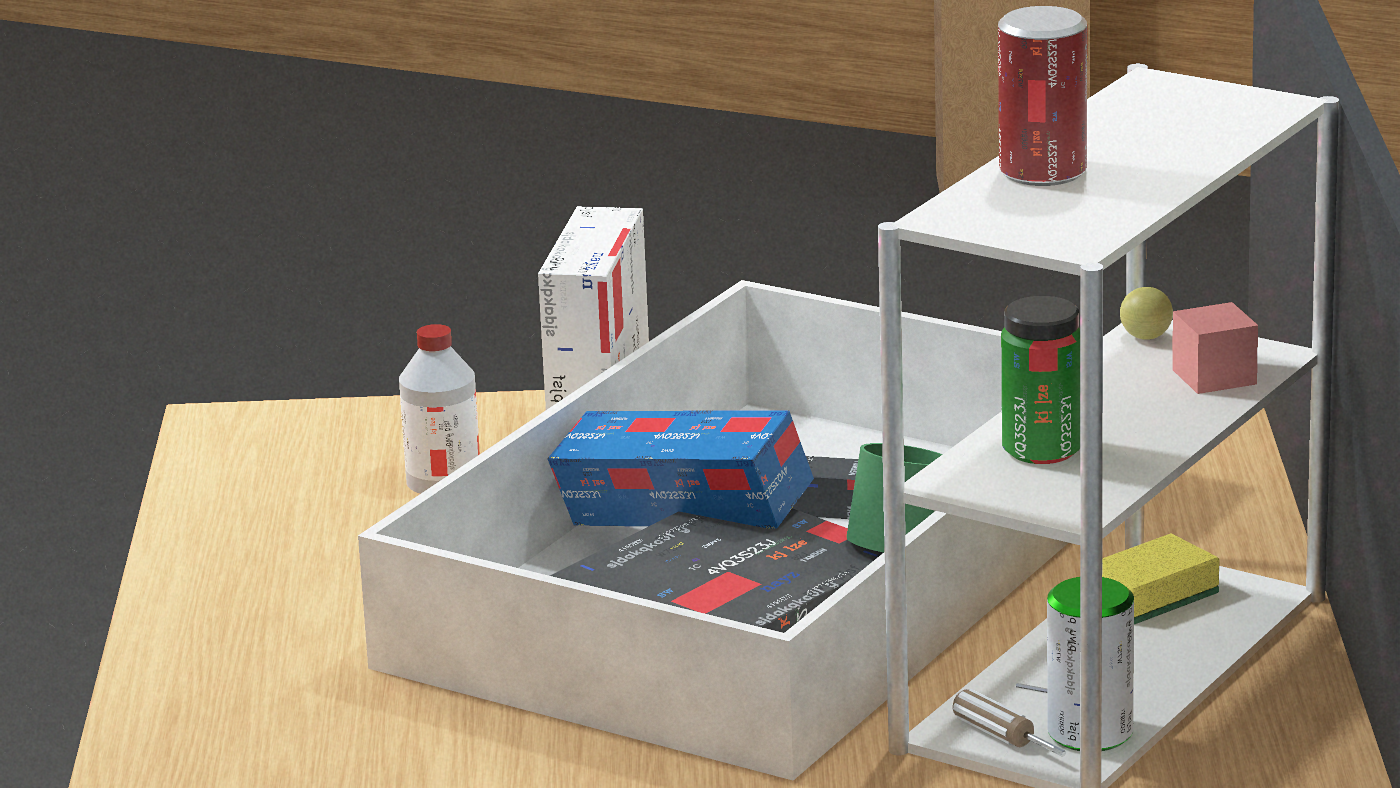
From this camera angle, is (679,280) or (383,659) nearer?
(383,659)

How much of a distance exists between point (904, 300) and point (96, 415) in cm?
122.0

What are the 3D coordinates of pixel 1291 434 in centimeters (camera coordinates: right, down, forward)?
(51.4, 3.5, 361.6)

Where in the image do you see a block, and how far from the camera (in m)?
(1215,347), 3.265 m

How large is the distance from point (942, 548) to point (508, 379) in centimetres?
274.7

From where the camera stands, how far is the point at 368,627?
3366 mm

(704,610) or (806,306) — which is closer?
(704,610)

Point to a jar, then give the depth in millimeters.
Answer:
(1041,379), 3133 millimeters

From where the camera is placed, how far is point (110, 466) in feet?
19.071

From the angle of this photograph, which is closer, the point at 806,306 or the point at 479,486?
the point at 479,486

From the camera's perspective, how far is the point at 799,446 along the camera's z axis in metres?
3.473

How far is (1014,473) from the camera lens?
3155 mm

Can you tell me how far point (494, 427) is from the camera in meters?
3.811

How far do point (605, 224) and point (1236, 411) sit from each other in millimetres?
704

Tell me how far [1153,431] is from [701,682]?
0.399 meters

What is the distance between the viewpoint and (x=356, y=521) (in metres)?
3.638

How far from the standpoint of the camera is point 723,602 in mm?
3327

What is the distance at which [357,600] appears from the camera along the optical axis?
3497 mm

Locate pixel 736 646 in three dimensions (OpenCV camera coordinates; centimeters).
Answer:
(2.8, 19.2, 316.8)
